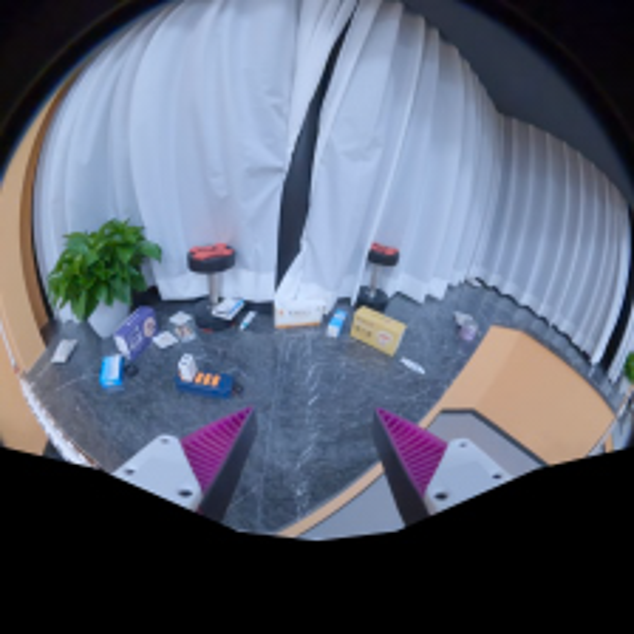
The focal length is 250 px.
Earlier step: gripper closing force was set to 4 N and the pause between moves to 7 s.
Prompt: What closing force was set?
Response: The gripper closing force was set to 4 N.

Prompt: Determine the distance from the white curtains at (284,128) to the white box at (298,315). I need it in centimetres.
Response: 62.7 cm

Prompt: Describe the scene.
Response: A gripper with two purple-lined fingers faces a dark, marbled surface with small boxes and other items scattered across it. A leafy plant in a white pot stands on the left, and two red-and-black stands are near the back. Long pale drapes hang behind everything.

Prompt: point (510,403) or the tan box at (377,329) nearer to camera
Response: The tan box at (377,329)

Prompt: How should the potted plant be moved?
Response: Grip it by the pot and keep it upright, taking care not to crush the leaves.

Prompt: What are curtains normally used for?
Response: Blocking light and giving privacy

